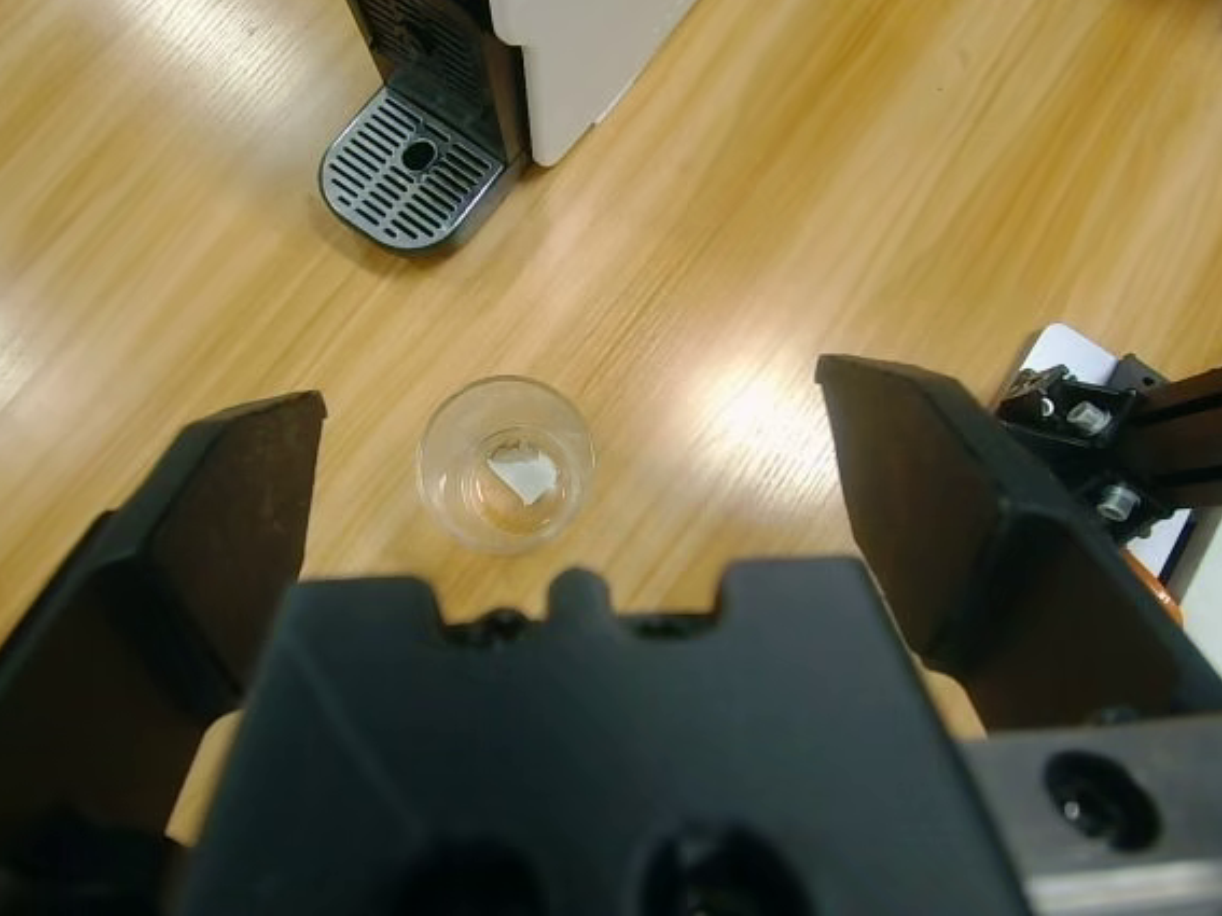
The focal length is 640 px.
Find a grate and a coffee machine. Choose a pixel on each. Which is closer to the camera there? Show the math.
Grate: at (404, 177), depth ≈ 33.6 cm
Coffee machine: at (514, 5), depth ≈ 23.9 cm
Depths: 23.9 < 33.6
Closer to the camera: coffee machine
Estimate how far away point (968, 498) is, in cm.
7.9
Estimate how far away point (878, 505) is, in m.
0.101
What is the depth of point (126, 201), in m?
0.360
